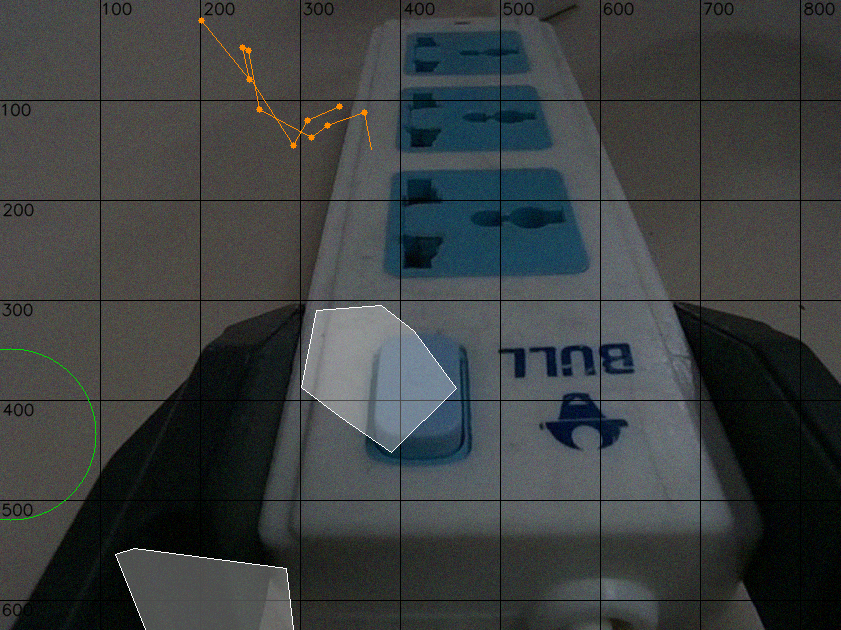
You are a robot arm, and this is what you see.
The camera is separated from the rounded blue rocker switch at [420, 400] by 0.075 m.
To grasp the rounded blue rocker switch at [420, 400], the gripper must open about 0.012 m.
